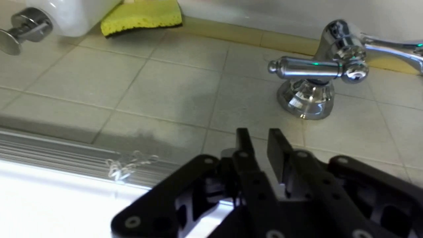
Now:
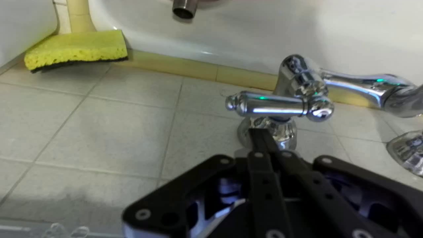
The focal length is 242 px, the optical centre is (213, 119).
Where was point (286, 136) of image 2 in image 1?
[323, 98]
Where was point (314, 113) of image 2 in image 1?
[348, 75]
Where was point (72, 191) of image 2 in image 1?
[144, 131]
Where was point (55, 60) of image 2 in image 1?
[123, 27]
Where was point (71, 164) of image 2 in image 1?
[141, 112]
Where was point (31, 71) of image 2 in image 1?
[106, 37]
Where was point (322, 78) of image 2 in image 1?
[363, 43]
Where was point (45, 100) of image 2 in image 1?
[117, 61]
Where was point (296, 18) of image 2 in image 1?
out of view
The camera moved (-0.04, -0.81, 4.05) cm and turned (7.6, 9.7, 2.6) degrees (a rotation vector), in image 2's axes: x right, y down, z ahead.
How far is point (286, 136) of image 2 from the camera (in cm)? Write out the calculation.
In image 1: (323, 98)
Lens distortion: small
Without the rotation = (323, 98) rotated by (-7.6, -9.7, -2.6) degrees = (276, 127)
Parallax in x = 276 - 286 = -10 px
Pixels from centre = 276 - 213 = 63 px
Depth = (focal length × move right - pixels from centre × move ahead) / parallax = (242 × (-0.04) - 63 × 4.05) / (-10) = (-9.68 - 255.15) / (-10) = -264.83 / (-10) = 26.5 cm
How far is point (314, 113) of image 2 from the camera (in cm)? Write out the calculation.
In image 1: (348, 75)
Lens distortion: small
Without the rotation = (348, 75) rotated by (-7.6, -9.7, -2.6) degrees = (296, 105)
Parallax in x = 296 - 314 = -18 px
Pixels from centre = 296 - 213 = 83 px
Depth = (focal length × move right - pixels from centre × move ahead) / parallax = (242 × (-0.04) - 83 × 4.05) / (-18) = (-9.68 - 336.15) / (-18) = -345.83 / (-18) = 19.2 cm
